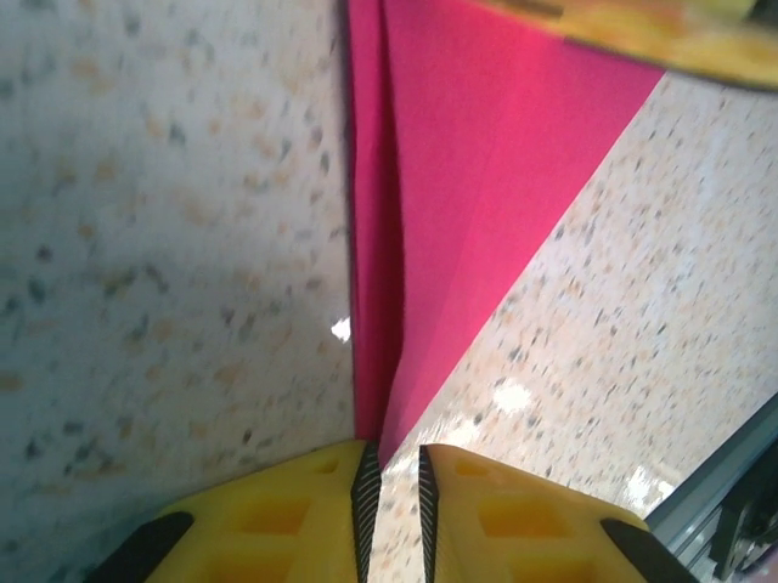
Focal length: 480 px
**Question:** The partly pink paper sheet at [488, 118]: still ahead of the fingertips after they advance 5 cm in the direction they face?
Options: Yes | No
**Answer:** No

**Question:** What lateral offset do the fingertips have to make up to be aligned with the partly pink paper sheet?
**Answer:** 1.6 cm to the right

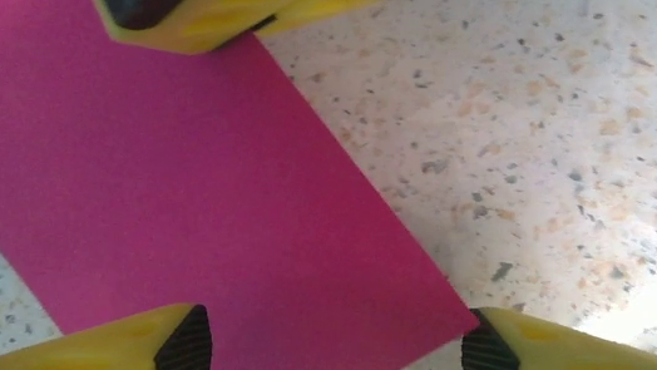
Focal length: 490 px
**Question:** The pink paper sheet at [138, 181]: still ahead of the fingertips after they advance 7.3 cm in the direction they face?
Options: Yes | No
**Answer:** No

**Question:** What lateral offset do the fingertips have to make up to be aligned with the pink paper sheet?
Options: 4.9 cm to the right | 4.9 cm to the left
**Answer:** 4.9 cm to the left

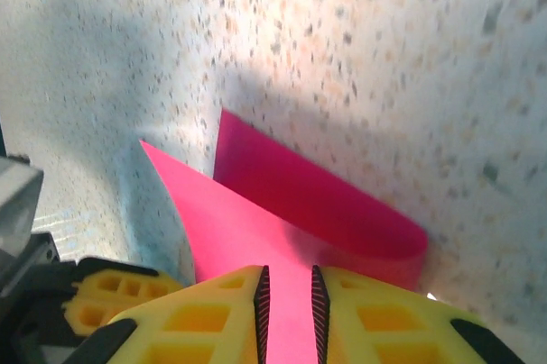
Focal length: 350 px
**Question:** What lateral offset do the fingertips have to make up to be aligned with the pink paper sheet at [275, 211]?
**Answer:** 0.5 cm to the left

